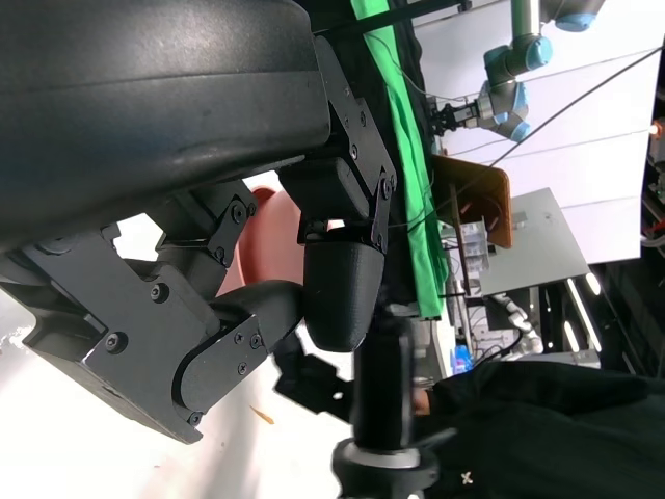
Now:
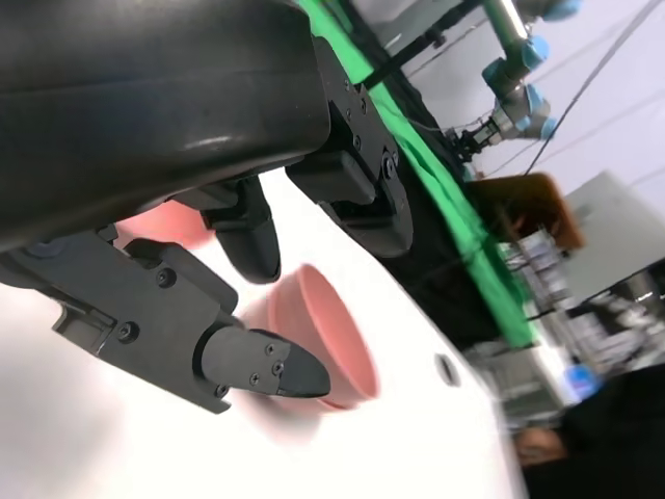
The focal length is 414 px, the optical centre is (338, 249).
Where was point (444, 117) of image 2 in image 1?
[432, 83]
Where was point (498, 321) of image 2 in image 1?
[418, 290]
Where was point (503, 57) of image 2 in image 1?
[509, 47]
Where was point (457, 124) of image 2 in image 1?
[442, 94]
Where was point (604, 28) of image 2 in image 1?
[602, 55]
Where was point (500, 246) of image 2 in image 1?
[439, 224]
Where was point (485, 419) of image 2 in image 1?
hidden
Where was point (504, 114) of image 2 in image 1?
[489, 103]
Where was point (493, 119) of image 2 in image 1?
[477, 102]
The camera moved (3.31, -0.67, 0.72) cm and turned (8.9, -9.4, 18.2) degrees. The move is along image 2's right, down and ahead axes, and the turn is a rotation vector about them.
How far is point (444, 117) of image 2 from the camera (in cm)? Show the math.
In image 1: (432, 83)
Lens distortion: small
Without the rotation = (432, 83) rotated by (-8.9, 9.4, -18.2) degrees = (451, 117)
Parallax in x = 451 - 444 = 7 px, too small to triangulate
Depth by eye: about 180.8 cm
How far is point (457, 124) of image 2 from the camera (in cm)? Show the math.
In image 1: (442, 94)
Lens distortion: small
Without the rotation = (442, 94) rotated by (-8.9, 9.4, -18.2) degrees = (465, 123)
Parallax in x = 465 - 457 = 8 px, too small to triangulate
Depth by eye: about 180.8 cm
